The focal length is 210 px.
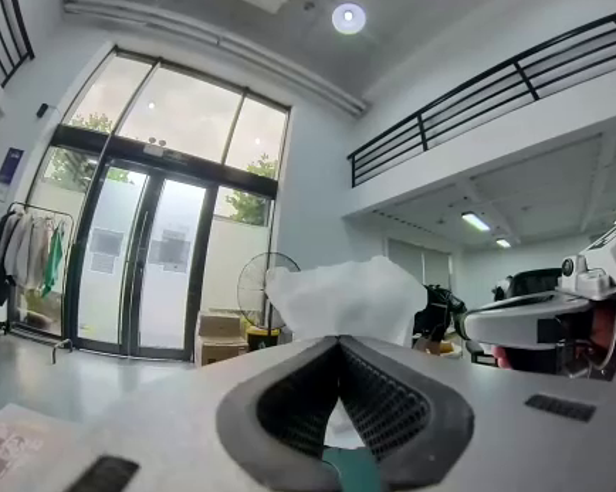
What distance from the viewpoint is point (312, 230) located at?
350.8 centimetres

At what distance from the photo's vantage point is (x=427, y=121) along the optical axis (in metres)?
2.588

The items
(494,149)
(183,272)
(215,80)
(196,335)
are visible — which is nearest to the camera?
(494,149)

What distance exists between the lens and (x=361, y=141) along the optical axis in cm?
399.4

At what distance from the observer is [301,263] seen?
130.64 inches

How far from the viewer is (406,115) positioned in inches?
118.14

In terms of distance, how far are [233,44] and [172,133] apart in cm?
189.2

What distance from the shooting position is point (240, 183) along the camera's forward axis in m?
3.201

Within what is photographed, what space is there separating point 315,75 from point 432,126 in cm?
241.0

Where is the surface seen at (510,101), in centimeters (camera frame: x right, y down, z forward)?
(230.1, -167.9, 150.5)

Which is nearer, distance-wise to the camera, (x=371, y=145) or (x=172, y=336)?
(x=172, y=336)

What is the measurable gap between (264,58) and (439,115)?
3.147 metres

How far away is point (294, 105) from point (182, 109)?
203.2cm

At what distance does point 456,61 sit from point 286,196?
137.93 inches

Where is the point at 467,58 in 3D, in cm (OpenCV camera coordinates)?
(228.4, -278.6, 195.7)

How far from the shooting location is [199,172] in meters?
2.895

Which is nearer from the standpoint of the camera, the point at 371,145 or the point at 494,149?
the point at 494,149

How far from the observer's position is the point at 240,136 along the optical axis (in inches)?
131.63

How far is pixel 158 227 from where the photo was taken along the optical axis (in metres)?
2.596

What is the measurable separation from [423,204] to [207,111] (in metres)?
4.147

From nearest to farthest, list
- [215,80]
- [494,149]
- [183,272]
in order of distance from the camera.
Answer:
[494,149], [183,272], [215,80]

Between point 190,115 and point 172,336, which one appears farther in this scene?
point 190,115

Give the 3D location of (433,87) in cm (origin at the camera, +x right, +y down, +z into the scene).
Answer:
(194.1, -254.3, 252.6)
